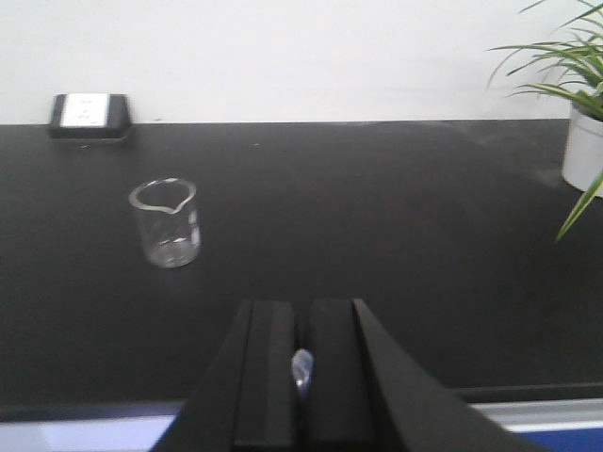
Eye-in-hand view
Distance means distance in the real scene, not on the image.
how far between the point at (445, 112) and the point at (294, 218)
It's about 55.9 centimetres.
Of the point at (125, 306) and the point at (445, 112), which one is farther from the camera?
The point at (445, 112) is more distant.
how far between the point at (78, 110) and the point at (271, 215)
Straight line: 53.1 centimetres.
